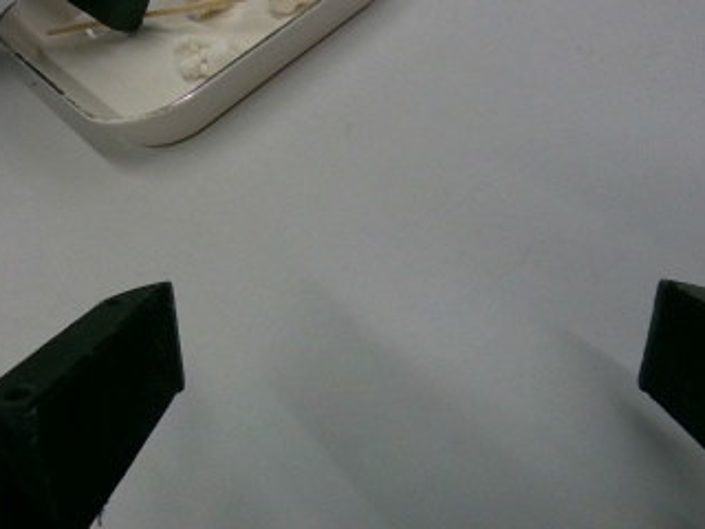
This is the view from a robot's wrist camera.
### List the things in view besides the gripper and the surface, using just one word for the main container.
Tray

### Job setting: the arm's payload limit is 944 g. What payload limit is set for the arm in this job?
944 g

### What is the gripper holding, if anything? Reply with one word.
Nothing

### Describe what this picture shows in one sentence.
Two dark gripper fingers are open above a plain pale surface, with a white dark-rimmed tray holding a thin wooden stick, pale lumpy pieces and a dark green item at the top left.

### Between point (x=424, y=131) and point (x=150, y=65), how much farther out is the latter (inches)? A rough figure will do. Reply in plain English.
Subtracting the depth of point (x=424, y=131) from that of point (x=150, y=65) gives 2 inches.

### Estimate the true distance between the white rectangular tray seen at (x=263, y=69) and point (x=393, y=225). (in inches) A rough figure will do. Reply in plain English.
As the crow flies, the white rectangular tray seen at (x=263, y=69) to point (x=393, y=225) is 4 inches.

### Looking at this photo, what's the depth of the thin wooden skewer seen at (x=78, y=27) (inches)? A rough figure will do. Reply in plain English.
The thin wooden skewer seen at (x=78, y=27) appears at a camera distance of 10 inches.

